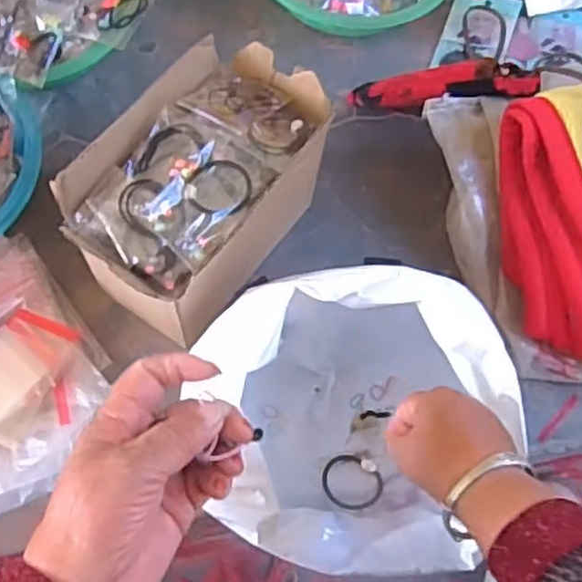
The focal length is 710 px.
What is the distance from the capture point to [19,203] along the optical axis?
0.629m

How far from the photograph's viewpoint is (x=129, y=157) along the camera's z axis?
1.817ft

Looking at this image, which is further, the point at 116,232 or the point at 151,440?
the point at 116,232

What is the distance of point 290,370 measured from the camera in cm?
65.9

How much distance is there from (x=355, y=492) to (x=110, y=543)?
1.099ft

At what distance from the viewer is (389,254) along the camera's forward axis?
707 mm

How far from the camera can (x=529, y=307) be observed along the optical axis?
0.651 metres

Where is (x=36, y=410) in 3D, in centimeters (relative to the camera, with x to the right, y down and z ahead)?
(-21.7, 10.2, 60.9)

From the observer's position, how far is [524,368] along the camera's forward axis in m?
0.663

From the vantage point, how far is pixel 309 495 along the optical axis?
24.31 inches

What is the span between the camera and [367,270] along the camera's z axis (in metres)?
0.519

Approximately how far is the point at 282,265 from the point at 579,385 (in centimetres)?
29.7

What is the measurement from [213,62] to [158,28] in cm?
26.3

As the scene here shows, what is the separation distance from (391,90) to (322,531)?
1.335ft

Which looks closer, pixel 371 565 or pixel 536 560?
pixel 536 560

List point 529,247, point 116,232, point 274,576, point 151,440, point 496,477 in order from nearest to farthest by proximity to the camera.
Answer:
point 151,440
point 496,477
point 116,232
point 529,247
point 274,576

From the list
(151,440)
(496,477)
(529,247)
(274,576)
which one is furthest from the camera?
(274,576)

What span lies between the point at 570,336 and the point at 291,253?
267 mm

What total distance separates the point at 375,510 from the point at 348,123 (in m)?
0.397

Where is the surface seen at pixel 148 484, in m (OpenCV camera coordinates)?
(-0.067, 0.089, 0.335)

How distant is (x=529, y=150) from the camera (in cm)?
65.0

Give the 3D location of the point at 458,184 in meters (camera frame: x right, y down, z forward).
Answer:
(0.159, -0.102, 0.674)

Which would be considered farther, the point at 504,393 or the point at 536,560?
the point at 504,393
